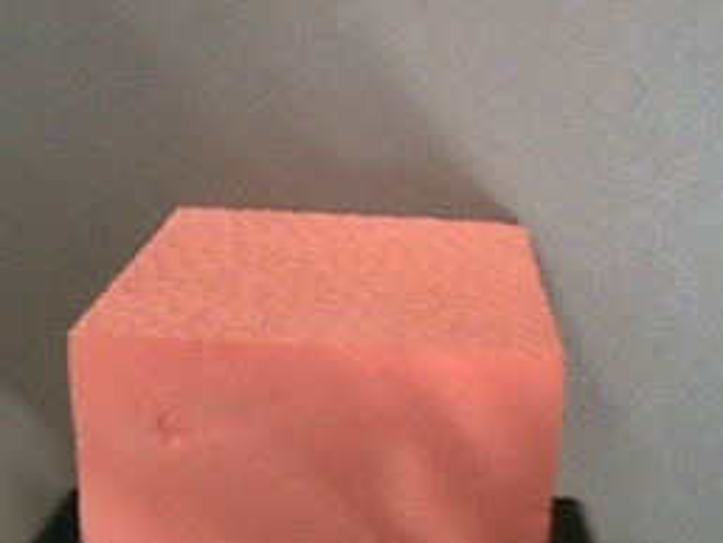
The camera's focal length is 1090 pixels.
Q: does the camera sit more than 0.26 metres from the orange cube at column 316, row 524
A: no
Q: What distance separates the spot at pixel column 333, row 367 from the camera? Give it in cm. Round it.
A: 13 centimetres
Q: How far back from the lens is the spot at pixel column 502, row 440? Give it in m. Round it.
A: 0.13 metres
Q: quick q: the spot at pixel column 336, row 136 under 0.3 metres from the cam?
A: yes
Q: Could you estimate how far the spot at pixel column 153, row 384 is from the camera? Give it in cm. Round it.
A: 13 centimetres
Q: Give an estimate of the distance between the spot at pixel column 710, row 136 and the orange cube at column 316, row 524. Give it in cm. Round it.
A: 9 centimetres
